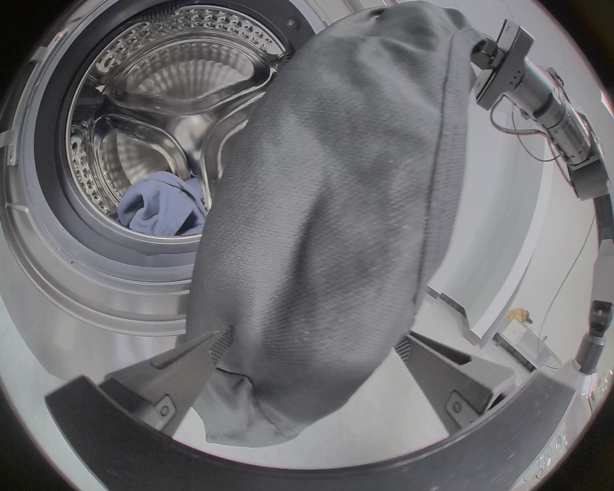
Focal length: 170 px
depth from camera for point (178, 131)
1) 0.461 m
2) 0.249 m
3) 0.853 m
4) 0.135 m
2)

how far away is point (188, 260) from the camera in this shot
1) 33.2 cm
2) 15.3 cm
2)

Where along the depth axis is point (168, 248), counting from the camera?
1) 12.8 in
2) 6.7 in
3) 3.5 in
2)

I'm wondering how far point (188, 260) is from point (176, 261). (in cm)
1.5 cm

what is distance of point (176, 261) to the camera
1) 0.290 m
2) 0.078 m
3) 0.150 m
3)

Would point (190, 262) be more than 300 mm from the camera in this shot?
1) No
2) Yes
1)

